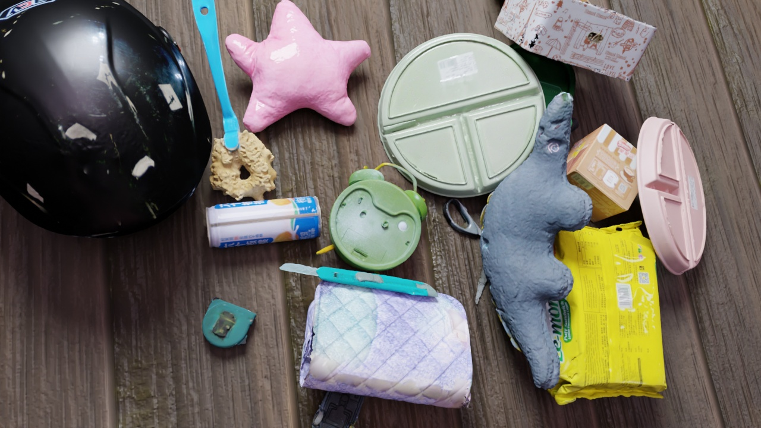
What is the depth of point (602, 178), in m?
0.755
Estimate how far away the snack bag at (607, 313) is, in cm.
72.1
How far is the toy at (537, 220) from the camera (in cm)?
69.0
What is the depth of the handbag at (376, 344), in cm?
64.4
